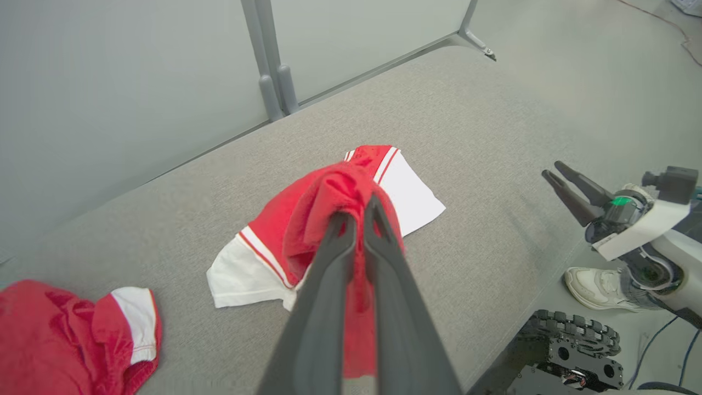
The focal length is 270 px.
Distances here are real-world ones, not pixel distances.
distance the point at column 170, row 144 to the point at column 156, row 250	0.437m
the point at column 323, row 289–the point at column 423, row 38 distance	1.269m
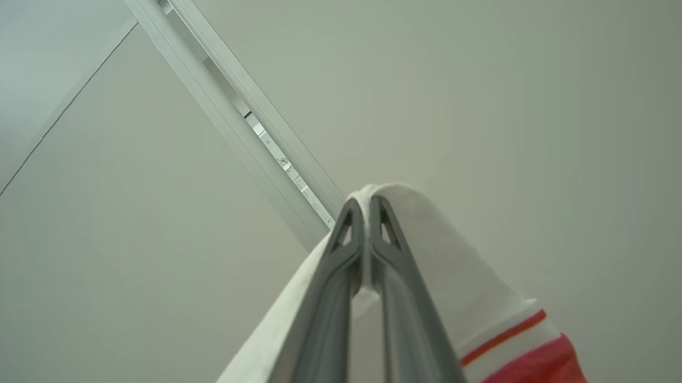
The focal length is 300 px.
distance the point at column 667, row 353 to the point at column 388, row 81	0.447m
the point at column 343, row 85–the point at column 584, row 250 distance	0.355m
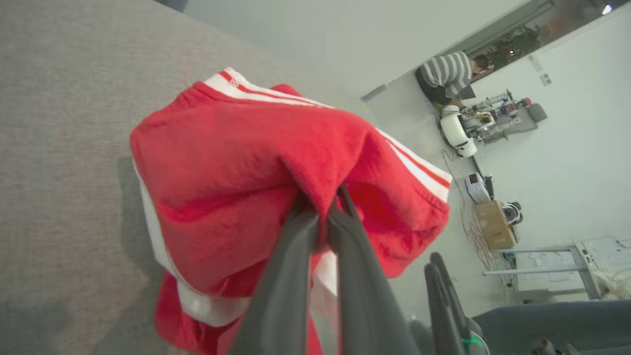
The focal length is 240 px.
distance the point at column 110, row 43 to the person at pixel column 451, row 74	3.348m
the point at column 517, row 92–the point at column 572, row 150 distance	1.016m
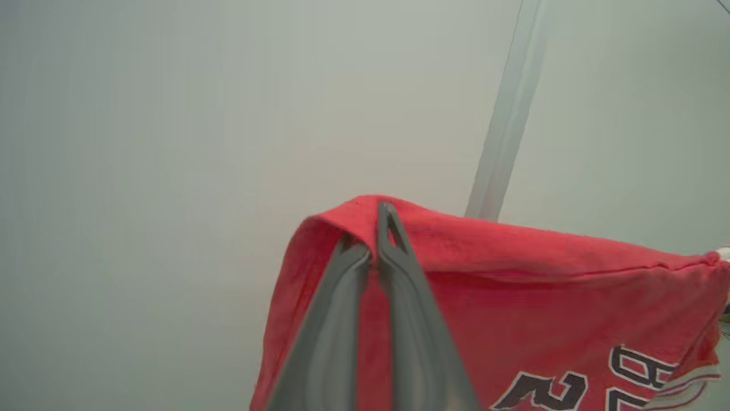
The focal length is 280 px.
distance the point at column 117, row 198 to the point at column 433, row 93	0.368m
the point at column 205, row 261–the point at column 286, row 31 distance	0.264m
